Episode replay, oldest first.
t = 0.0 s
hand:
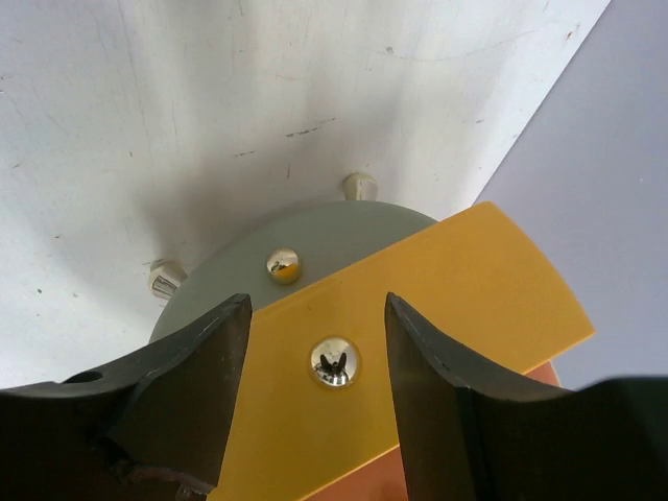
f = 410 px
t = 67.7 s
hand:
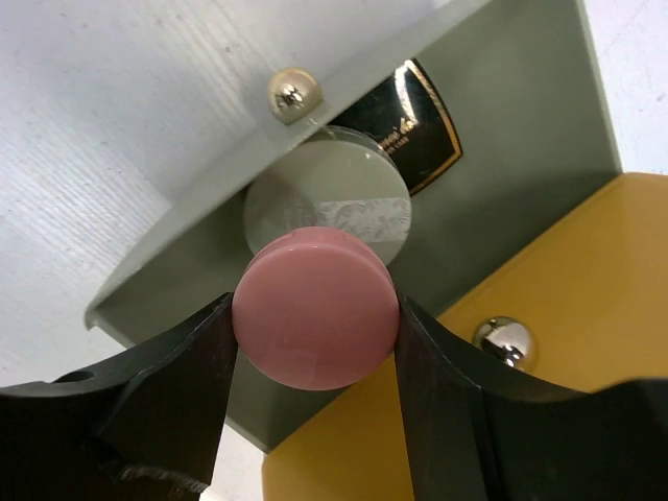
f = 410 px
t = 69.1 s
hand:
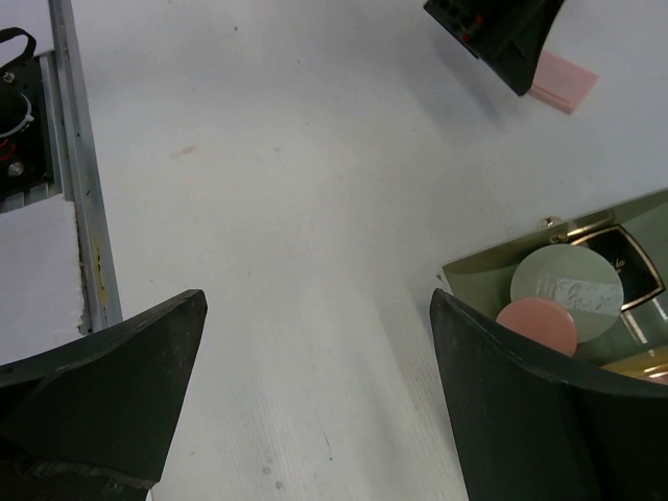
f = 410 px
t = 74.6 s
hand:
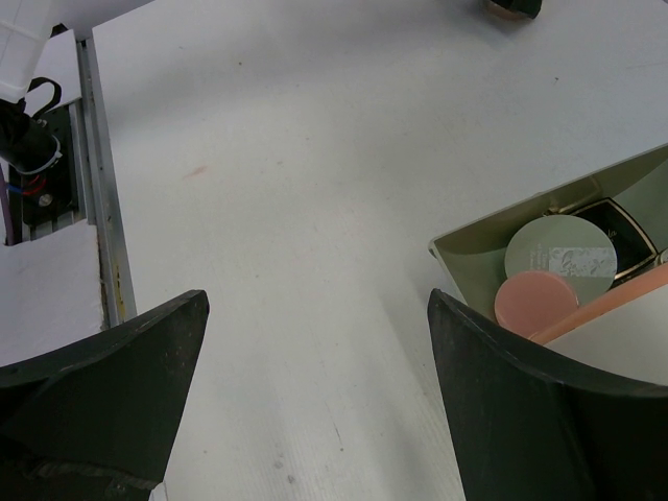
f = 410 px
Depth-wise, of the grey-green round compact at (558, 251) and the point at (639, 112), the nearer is the grey-green round compact at (558, 251).
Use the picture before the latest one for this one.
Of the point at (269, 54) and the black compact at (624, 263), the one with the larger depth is the point at (269, 54).
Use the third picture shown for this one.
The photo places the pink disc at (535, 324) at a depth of 30 cm.
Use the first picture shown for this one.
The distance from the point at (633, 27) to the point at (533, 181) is 14 cm.
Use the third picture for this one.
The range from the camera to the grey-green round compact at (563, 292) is 30 cm.
